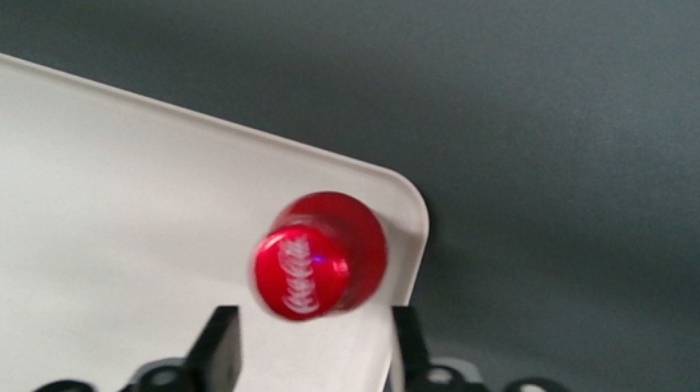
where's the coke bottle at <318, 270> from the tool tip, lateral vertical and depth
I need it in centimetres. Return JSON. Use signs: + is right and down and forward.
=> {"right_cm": 0.4, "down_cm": -2.3, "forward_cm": -1.0}
